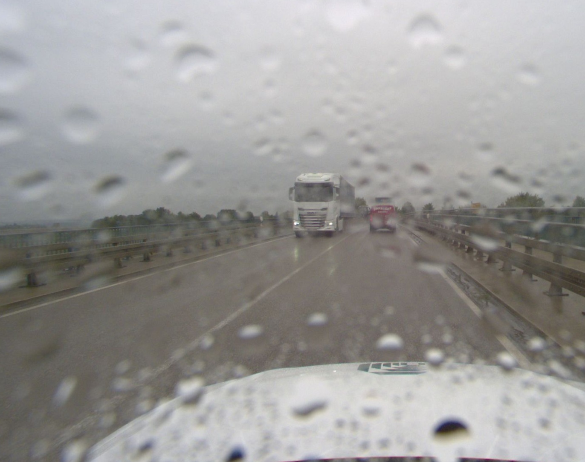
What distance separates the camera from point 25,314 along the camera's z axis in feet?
24.5

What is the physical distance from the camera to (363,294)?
7.12 metres

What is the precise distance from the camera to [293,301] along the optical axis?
6.95 m

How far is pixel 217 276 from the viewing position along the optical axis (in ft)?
33.7

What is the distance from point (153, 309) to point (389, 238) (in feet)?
71.7

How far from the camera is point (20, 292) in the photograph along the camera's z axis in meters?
9.07

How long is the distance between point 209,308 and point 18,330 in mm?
2295

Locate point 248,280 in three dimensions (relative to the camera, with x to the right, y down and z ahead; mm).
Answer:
(-818, 1031, 9327)

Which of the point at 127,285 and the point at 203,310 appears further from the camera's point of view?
the point at 127,285

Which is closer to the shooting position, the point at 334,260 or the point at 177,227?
the point at 334,260

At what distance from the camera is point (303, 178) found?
25.6 meters

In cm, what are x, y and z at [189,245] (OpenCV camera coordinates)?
(-353, 49, 1633)

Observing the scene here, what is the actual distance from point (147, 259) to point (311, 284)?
6.93 m

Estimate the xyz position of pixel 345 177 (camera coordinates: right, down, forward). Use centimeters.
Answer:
(408, -393, 3051)

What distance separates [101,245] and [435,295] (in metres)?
9.95

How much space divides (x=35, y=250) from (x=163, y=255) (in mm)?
5288

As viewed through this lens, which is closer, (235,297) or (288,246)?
(235,297)

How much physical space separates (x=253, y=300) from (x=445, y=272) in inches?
181

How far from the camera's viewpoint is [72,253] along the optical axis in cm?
1221

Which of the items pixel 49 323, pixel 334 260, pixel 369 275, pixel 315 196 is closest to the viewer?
pixel 49 323

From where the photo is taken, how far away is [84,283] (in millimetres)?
9893

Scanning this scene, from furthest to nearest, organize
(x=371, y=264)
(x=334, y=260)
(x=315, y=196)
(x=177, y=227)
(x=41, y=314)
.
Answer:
1. (x=315, y=196)
2. (x=177, y=227)
3. (x=334, y=260)
4. (x=371, y=264)
5. (x=41, y=314)

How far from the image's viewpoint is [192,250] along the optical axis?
1643cm
